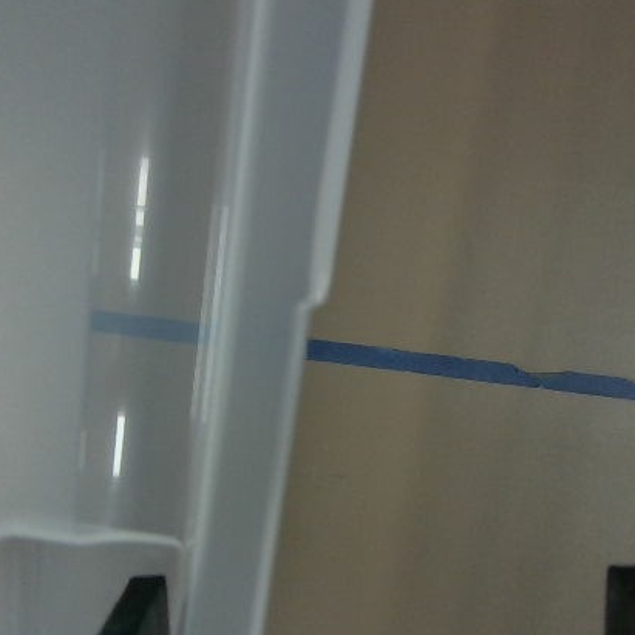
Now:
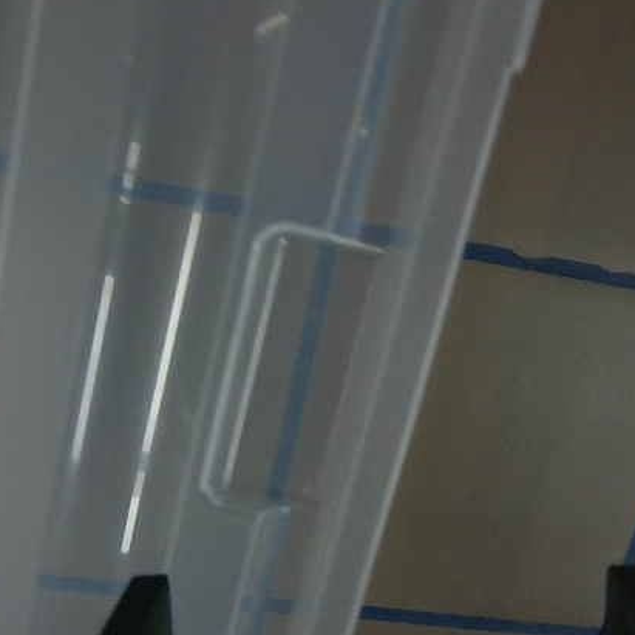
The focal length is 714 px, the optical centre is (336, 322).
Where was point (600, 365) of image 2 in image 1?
[634, 494]
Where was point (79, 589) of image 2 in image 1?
out of view
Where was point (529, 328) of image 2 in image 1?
[542, 454]
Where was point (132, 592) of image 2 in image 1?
on the gripper
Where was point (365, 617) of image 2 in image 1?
out of view
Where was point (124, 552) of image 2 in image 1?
out of view
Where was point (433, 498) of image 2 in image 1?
out of view
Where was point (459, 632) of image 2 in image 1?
out of view
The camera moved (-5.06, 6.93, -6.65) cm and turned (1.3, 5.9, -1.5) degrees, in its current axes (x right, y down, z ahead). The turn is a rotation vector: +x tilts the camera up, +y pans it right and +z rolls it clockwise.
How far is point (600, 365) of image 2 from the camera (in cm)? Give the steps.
Same point in image 1: (634, 494)
Lens distortion: small
Without the rotation = (634, 494) rotated by (-1.3, -5.9, 1.5) degrees = (548, 511)
Parallax in y = 511 − 365 = 146 px
Pixels from centre = 511 − 322 = 189 px
Depth = (focal length × move down − pixels from centre × move ahead) / parallax = (714 × 6.93 − 189 × (-6.65)) / 146 = (4948.02 − (-1256.85)) / 146 = 6204.87 / 146 = 42.5 cm
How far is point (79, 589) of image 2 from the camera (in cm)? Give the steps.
Same point in image 1: out of view, so can't triangulate
Depth by eye ≈ 42.4 cm
